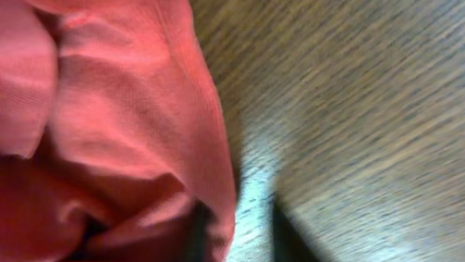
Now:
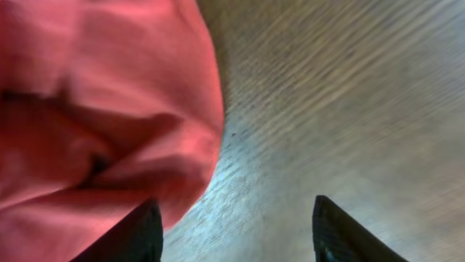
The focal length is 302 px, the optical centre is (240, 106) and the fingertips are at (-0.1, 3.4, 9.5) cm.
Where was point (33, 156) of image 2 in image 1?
[12, 228]
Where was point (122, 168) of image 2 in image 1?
[120, 235]
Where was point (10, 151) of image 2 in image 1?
out of view
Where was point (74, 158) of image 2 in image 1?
[64, 226]
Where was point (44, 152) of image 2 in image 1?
[26, 222]
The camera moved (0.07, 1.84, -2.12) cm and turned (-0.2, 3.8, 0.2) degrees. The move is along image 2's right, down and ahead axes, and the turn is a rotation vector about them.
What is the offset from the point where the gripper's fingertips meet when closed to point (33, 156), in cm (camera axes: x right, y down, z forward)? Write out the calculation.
In image 1: (12, 228)
Lens distortion: small
Without the rotation = (12, 228) rotated by (0.2, -3.8, -0.2) degrees = (-20, 234)
Disparity in y = 234 - 156 = 78 px
Pixels from centre = 234 - 106 = 128 px
Depth = (focal length · move down - pixels from centre · move ahead) / disparity = (302 · 1.84 - 128 · (-2.12)) / 78 = (555.68 - (-271.36)) / 78 = 827.04 / 78 = 10.6 cm
Right of the camera = (x - centre x) · depth / focal length = (33 - 240) · 10.6 / 302 = -7.3 cm
Down from the camera = (y - centre y) · depth / focal length = (156 - 106) · 10.6 / 302 = 1.8 cm
Offset = (right, down, depth) - fingertips = (-7.3, 1.8, 10.6) - (-0.1, 3.4, 9.5) = (-7.2, -1.6, 1.1) cm
Is that point where the fingertips would close? no
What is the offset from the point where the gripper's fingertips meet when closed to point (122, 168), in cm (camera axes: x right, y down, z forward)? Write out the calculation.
In image 1: (120, 235)
Lens distortion: small
Without the rotation = (120, 235) rotated by (0.2, -3.8, -0.2) degrees = (97, 238)
Disparity in y = 238 - 168 = 70 px
Pixels from centre = 238 - 106 = 132 px
Depth = (focal length · move down - pixels from centre · move ahead) / disparity = (302 · 1.84 - 132 · (-2.12)) / 70 = (555.68 - (-279.84)) / 70 = 835.52 / 70 = 11.9 cm
Right of the camera = (x - centre x) · depth / focal length = (122 - 240) · 11.9 / 302 = -4.6 cm
Down from the camera = (y - centre y) · depth / focal length = (168 - 106) · 11.9 / 302 = 2.4 cm
Offset = (right, down, depth) - fingertips = (-4.6, 2.4, 11.9) - (-0.1, 3.4, 9.5) = (-4.5, -1.0, 2.4) cm
Is that point where the fingertips would close? no
